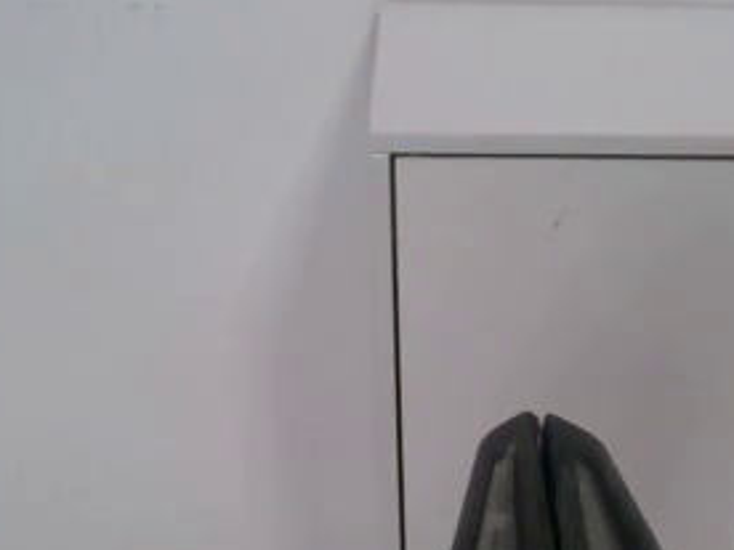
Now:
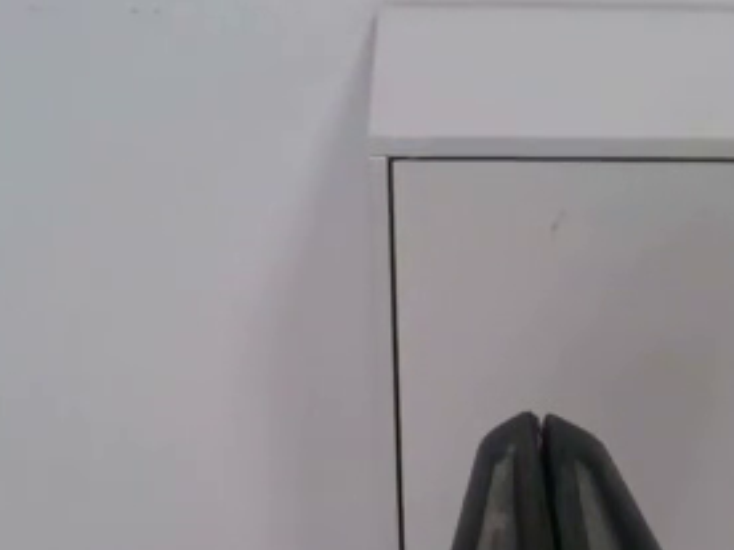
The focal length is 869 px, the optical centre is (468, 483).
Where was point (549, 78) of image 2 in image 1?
[551, 76]
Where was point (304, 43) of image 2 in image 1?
[305, 40]
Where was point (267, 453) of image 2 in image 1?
[267, 451]
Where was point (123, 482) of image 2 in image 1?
[123, 479]
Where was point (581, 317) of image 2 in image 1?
[582, 316]
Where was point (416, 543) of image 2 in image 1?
[416, 543]
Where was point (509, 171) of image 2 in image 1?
[511, 169]
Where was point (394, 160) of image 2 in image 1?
[397, 157]
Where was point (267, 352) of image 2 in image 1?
[267, 349]
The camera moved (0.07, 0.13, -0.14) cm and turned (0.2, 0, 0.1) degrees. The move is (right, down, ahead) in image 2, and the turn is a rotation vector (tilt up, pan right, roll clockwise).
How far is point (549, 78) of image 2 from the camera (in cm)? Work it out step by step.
In image 1: (551, 76)
Lens distortion: small
Corrected for the turn = (551, 76) rotated by (-0.2, 0, -0.1) degrees = (550, 80)
Disparity in y = 80 - 78 = 2 px, too small to triangulate
Depth by eye ≈ 46.9 cm
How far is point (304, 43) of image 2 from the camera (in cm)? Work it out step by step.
In image 1: (305, 40)
Lens distortion: small
Corrected for the turn = (305, 40) rotated by (-0.2, 0, -0.1) degrees = (305, 44)
Disparity in x = 305 - 304 = 1 px, too small to triangulate
Depth by eye ≈ 57.2 cm
